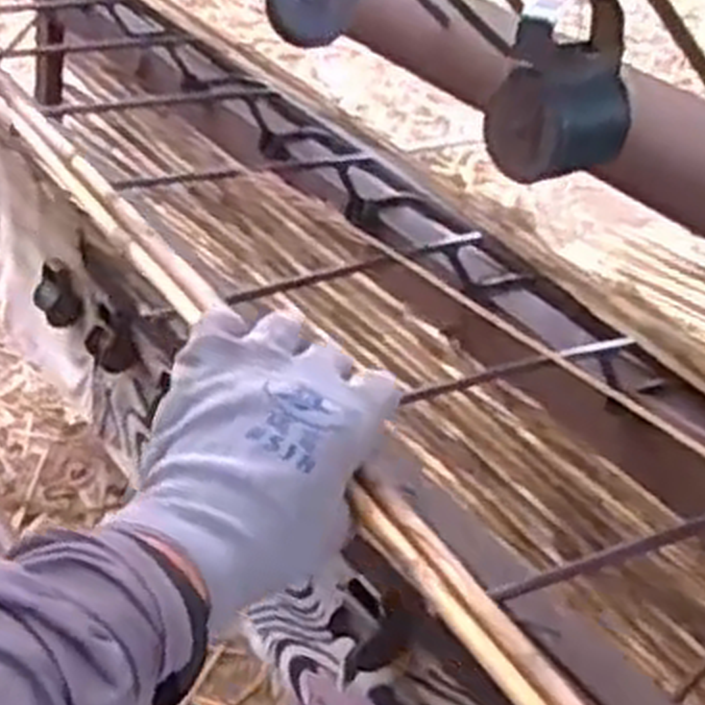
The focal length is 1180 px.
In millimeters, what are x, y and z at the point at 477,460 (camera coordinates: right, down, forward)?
(129, 113, 1248)

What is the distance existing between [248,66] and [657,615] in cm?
73.1

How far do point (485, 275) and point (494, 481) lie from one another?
313mm

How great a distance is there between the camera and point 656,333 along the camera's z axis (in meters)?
0.863

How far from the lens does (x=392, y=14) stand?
920 millimetres

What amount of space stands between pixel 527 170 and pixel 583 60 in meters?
0.050

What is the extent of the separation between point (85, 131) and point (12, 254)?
27.9 cm

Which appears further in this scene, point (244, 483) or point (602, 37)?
point (602, 37)

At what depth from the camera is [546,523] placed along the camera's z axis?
3.916 feet

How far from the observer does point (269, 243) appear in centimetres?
150.5

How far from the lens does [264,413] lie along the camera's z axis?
452mm

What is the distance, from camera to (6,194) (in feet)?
5.287

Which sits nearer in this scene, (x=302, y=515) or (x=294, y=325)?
(x=302, y=515)

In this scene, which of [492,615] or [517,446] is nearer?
[492,615]

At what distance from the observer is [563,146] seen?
0.532 meters

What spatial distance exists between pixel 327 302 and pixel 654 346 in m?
0.554

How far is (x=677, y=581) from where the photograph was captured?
1014mm

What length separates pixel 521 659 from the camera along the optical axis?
15.97 inches

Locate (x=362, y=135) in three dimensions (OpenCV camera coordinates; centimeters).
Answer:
(0.7, -20.9, 117.8)

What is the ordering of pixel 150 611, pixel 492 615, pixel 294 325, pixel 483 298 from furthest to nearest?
1. pixel 483 298
2. pixel 294 325
3. pixel 492 615
4. pixel 150 611

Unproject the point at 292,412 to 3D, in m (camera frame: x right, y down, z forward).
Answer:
(-0.023, 0.023, 0.451)

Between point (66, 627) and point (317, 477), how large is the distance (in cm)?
13.4

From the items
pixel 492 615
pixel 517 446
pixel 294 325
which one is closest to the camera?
pixel 492 615
